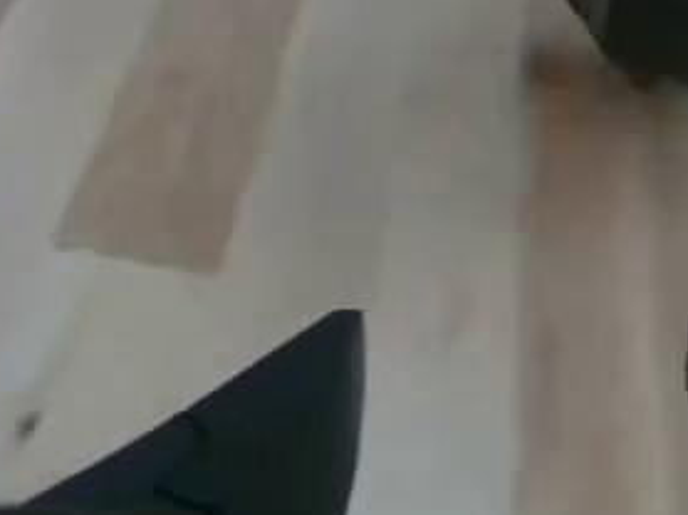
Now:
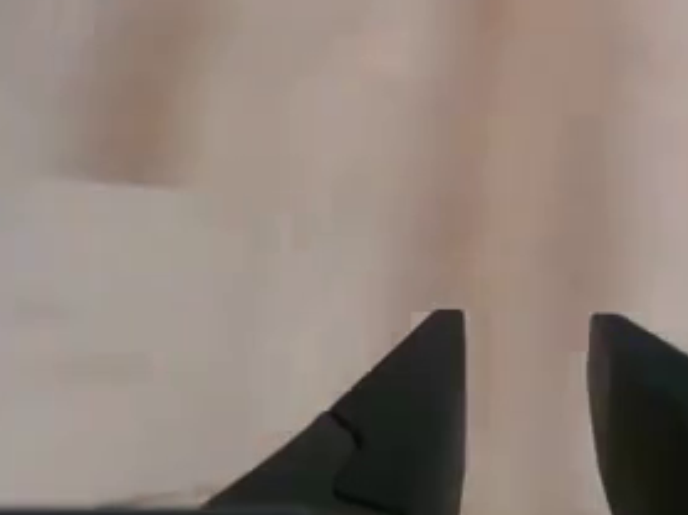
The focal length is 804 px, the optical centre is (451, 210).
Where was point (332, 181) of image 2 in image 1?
[445, 281]
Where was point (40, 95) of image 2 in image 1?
[76, 153]
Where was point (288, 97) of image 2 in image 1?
[384, 185]
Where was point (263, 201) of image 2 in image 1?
[363, 299]
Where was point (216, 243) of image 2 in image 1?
hidden
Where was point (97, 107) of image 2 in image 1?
[150, 174]
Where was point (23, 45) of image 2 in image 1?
[56, 96]
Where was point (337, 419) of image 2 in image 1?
on the gripper
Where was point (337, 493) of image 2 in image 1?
on the gripper
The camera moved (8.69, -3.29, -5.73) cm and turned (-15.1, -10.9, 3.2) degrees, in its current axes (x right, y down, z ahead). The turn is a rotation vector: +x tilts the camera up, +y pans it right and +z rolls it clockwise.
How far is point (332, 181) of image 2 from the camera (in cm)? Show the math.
In image 1: (445, 281)
Lens distortion: small
Without the rotation = (445, 281) rotated by (15.1, 10.9, -3.2) degrees = (599, 62)
Parallax in x = 599 - 332 = 267 px
Pixels from centre = 599 - 451 = 148 px
Depth = (focal length × move right - pixels from centre × move ahead) / parallax = (804 × 8.69 - 148 × (-5.73)) / 267 = (6986.76 - (-848.04)) / 267 = 7834.8 / 267 = 29.3 cm
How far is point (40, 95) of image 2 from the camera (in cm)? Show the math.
In image 1: (76, 153)
Lens distortion: small
Without the rotation = (76, 153) rotated by (15.1, 10.9, -3.2) degrees = (228, -41)
Parallax in x = 228 - 40 = 188 px
Pixels from centre = 228 - 451 = -223 px
Depth = (focal length × move right - pixels from centre × move ahead) / parallax = (804 × 8.69 - (-223) × (-5.73)) / 188 = (6986.76 - 1277.79) / 188 = 5708.97 / 188 = 30.4 cm
